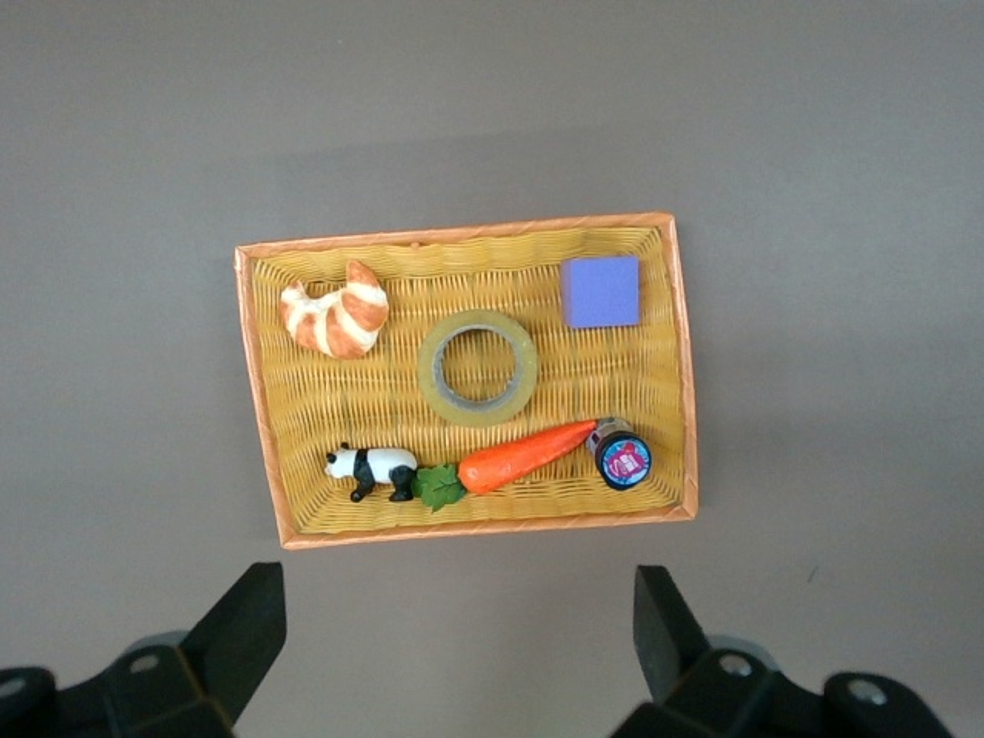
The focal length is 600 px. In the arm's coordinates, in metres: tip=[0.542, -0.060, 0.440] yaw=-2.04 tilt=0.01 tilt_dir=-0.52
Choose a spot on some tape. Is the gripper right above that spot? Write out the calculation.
Tape: at (472, 414)
Going straight down, the gripper lands at: (486, 407)
Error right in the picture ≈ -0.013 m
Error up in the picture ≈ -0.005 m
Picture right, in the arm's axes = (cos(yaw), sin(yaw)) = (cos(-2.04), sin(-2.04)) = (-0.452, -0.892)
Picture up, in the arm's axes = (-sin(yaw), cos(yaw)) = (0.892, -0.452)
Move = error right · picture right + error up · picture up = -0.013 · (-0.452, -0.892) + (-0.005) · (0.892, -0.452) = (0.001, 0.014) m
New position = tip + move = (0.542, -0.060) + (0.001, 0.014) = (0.543, -0.046) m
Length of the move = √(0.001² + 0.014²) = 0.014 m
Lined up (within 0.02 m)? 0.014 < 0.02, so yes
